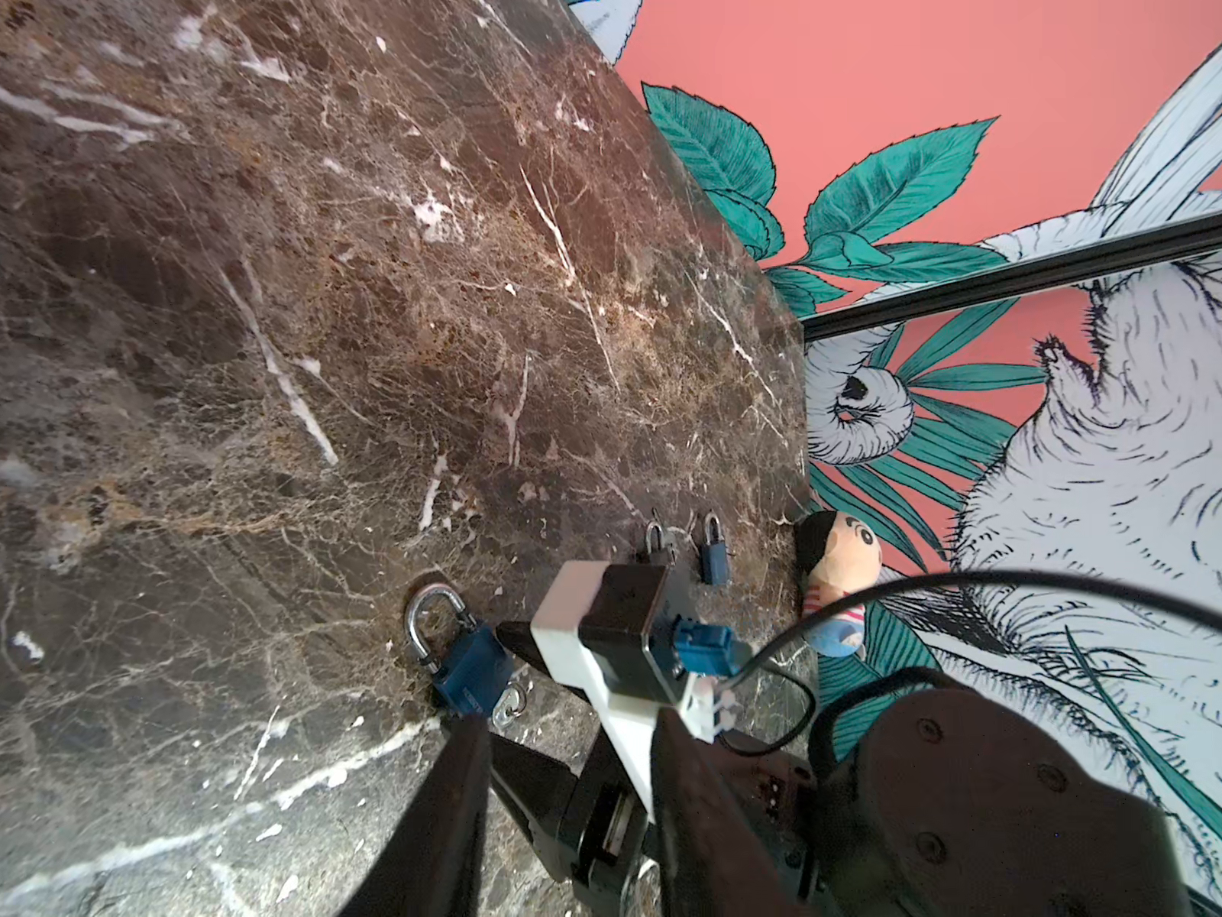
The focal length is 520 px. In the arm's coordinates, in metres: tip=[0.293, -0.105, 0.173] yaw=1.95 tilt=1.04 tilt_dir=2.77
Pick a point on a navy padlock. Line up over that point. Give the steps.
Navy padlock: at (712, 552)
Where the gripper would land: (232, 652)
Gap right in the picture: about 0.394 m
Gap up in the picture: about 0.039 m
Picture right, in the arm's axes = (cos(yaw), sin(yaw)) = (cos(1.95), sin(1.95)) = (-0.370, 0.929)
Picture up, in the arm's axes = (-sin(yaw), cos(yaw)) = (-0.929, -0.370)
Move = gap right * picture right + gap up * picture up = 0.394 * (-0.370, 0.929) + 0.039 * (-0.929, -0.370) = (-0.182, 0.352) m
Target = tip + move = (0.293, -0.105) + (-0.182, 0.352) = (0.111, 0.247) m
Distance to move = sqrt((-0.182)^2 + 0.352^2) = 0.396 m
Lined up to begin with (within 0.02 m)? 0.396 >= 0.02, so no
